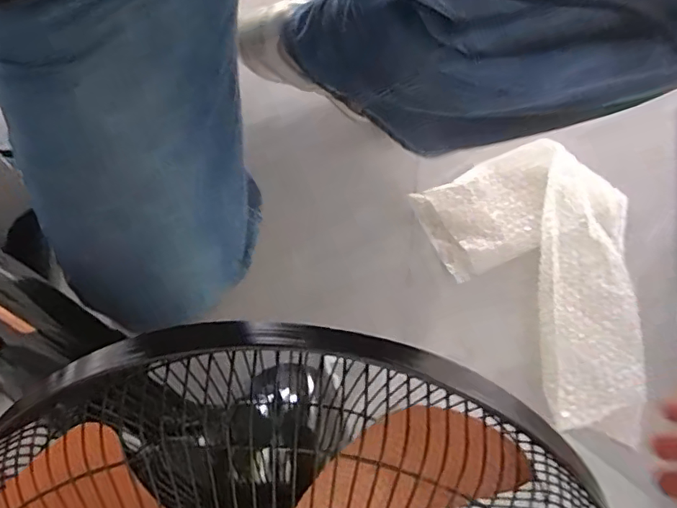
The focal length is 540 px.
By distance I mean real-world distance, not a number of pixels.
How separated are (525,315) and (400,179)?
8.35 inches

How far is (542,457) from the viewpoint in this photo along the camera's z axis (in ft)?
1.07

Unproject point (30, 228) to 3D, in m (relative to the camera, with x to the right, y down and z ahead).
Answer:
(-0.369, -0.031, 0.626)

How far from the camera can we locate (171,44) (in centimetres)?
38.3

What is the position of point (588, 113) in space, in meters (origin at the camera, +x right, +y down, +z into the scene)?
(0.173, -0.098, 0.373)

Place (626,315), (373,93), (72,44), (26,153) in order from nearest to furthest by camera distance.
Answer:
(72,44) → (26,153) → (373,93) → (626,315)

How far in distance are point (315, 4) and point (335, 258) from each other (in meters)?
0.31

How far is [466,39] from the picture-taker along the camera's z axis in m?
0.30

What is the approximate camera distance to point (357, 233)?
67.6 cm

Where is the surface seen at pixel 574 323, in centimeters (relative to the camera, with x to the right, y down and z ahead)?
(25.6, 7.2, 61.3)

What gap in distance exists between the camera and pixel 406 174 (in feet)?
2.20

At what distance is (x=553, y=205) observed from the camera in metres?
0.65

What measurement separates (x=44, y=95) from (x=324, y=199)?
0.37m

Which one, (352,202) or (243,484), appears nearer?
(243,484)

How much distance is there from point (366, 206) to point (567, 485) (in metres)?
0.41

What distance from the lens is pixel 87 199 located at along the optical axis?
1.395 ft

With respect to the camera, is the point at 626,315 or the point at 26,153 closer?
the point at 26,153

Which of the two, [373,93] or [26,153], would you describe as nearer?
[26,153]

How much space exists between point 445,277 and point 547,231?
0.434 ft

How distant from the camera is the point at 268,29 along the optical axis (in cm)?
54.2

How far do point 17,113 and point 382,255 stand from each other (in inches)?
16.49

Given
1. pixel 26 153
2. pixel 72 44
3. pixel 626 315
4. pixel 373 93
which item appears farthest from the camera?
pixel 626 315

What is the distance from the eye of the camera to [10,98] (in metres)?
0.39
